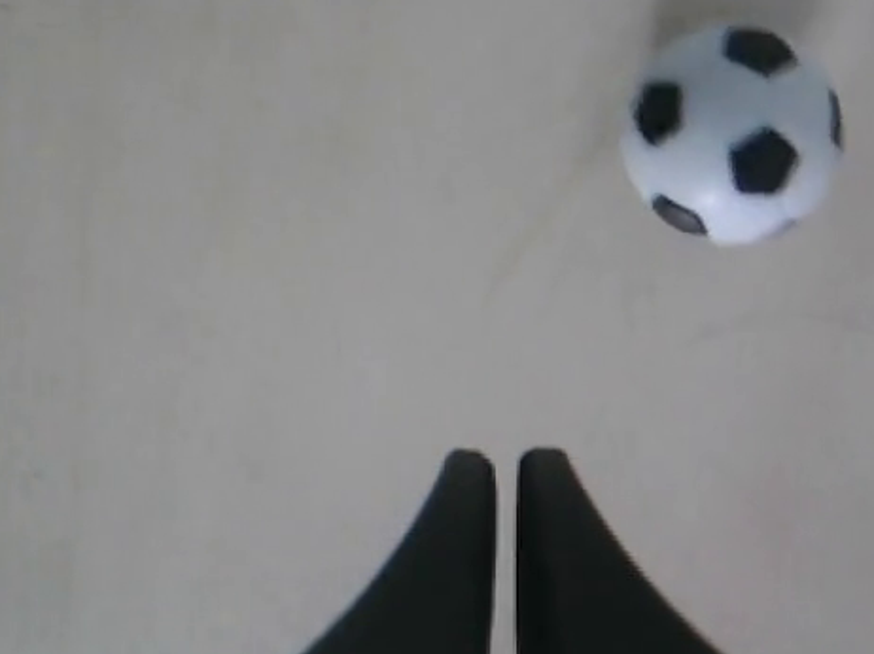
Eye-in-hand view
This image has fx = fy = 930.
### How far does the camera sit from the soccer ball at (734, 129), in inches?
5.5 inches

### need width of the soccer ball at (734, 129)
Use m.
0.033 metres

